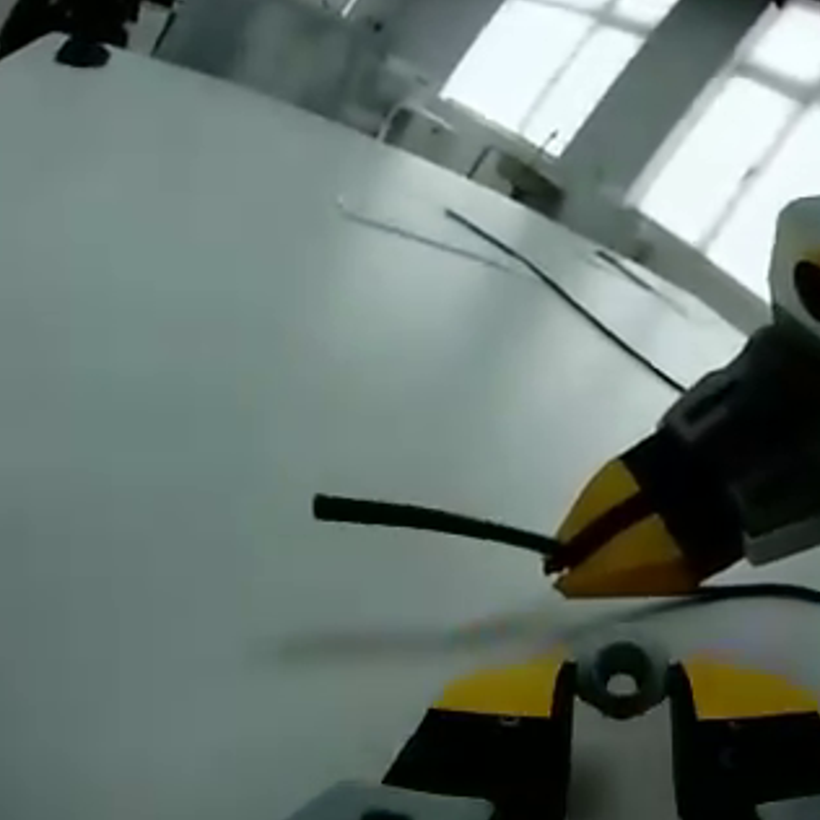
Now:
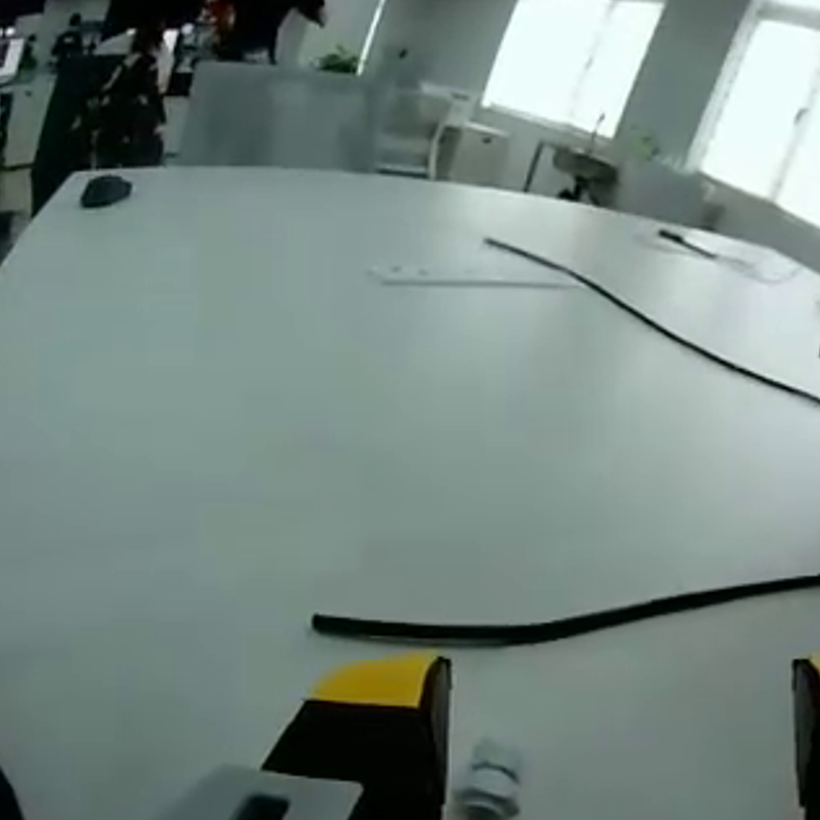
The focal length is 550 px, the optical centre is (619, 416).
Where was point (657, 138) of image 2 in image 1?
[604, 167]
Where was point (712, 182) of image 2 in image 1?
[646, 221]
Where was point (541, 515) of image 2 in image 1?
[520, 479]
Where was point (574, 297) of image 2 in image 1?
[530, 283]
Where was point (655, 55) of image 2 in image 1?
[622, 87]
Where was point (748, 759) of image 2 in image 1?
hidden
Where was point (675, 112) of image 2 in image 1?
[627, 146]
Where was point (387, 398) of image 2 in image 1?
[352, 321]
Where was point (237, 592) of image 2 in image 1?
[156, 495]
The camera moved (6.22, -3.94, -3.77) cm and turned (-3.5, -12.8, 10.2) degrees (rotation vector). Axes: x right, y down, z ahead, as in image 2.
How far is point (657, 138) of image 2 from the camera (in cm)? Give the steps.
Same point in image 1: (604, 167)
Lens distortion: too large to triangulate
Depth: about 309.0 cm
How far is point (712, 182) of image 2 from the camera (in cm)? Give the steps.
Same point in image 1: (646, 221)
Lens distortion: too large to triangulate
Depth: about 295.2 cm
